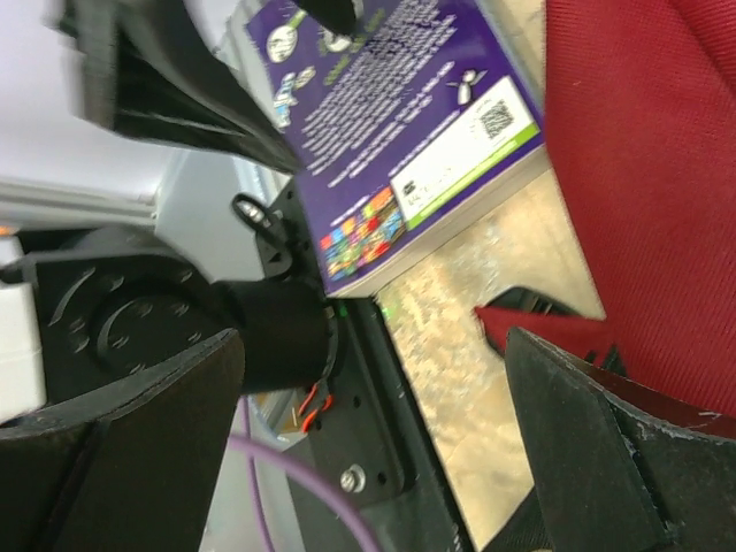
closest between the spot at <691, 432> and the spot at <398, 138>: the spot at <691, 432>
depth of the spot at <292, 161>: 199 millimetres
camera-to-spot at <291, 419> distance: 290 millimetres
